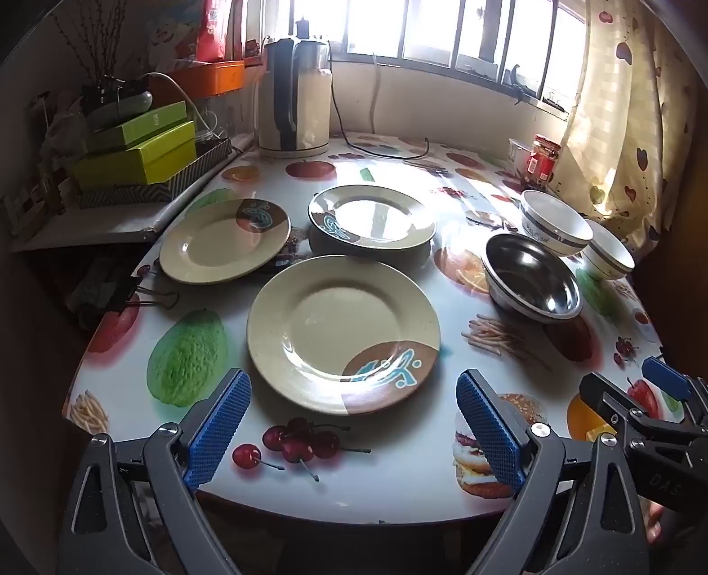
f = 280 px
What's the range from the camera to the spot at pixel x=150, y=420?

6 inches

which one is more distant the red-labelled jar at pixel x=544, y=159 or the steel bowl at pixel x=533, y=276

The red-labelled jar

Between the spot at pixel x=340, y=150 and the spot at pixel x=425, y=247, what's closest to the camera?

The spot at pixel x=425, y=247

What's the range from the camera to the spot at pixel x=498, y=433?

3 inches

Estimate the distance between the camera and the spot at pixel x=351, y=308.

9 inches

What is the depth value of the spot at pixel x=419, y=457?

6 inches

